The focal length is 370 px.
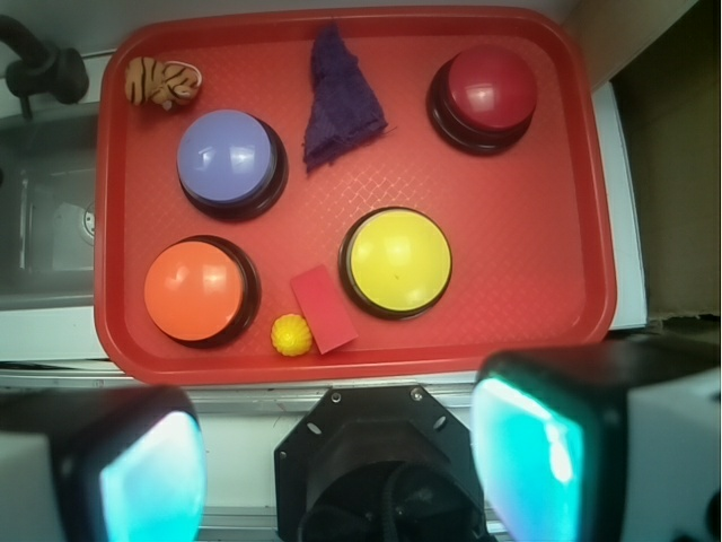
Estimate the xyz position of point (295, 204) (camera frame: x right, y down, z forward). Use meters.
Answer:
(-0.040, -0.060, 0.314)

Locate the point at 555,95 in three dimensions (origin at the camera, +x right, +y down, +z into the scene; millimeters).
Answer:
(194, -165, 325)

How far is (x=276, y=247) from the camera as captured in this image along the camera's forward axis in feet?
1.020

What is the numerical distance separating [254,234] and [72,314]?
0.181m

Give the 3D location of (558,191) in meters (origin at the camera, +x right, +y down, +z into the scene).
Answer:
(0.190, -0.075, 0.319)

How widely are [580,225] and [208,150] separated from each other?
31.7cm

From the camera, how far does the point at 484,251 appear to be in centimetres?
31.3

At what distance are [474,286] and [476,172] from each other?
0.099 m

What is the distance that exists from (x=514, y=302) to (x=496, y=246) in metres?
0.049

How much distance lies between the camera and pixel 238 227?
1.027ft

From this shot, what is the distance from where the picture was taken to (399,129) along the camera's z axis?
1.049 ft

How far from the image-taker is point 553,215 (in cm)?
31.7

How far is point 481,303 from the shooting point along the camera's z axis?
309mm

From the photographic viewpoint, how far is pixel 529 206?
31.7 centimetres

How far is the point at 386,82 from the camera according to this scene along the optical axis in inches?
12.69

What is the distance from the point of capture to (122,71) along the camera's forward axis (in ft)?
1.040

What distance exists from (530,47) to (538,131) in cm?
8.2

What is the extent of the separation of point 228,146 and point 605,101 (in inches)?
13.65
